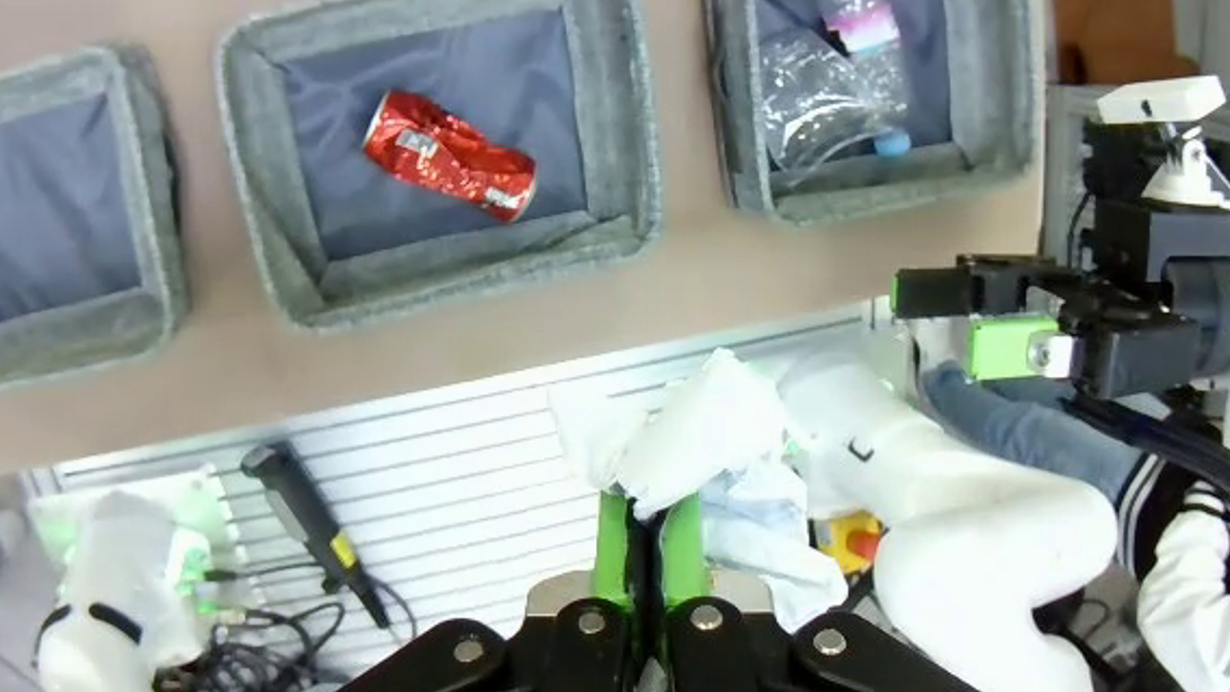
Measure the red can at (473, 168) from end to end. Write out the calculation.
True size ≈ 12.3 cm
Opposite edges: (374, 119), (530, 197)
Size in pixels = √((530 − 374)² + (197 − 119)²) = 174 px
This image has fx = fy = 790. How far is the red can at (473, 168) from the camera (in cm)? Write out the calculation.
Depth = focal length × true size ÷ size in pixels = 790 × 12.3 ÷ 174 = 55.8 cm
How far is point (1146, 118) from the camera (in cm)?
30.3
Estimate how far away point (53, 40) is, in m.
0.470
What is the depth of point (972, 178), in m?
0.662
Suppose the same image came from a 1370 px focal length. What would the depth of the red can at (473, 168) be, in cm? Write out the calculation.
Depth = focal length × true size ÷ size in pixels = 1370 × 12.3 ÷ 174 = 96.8 cm
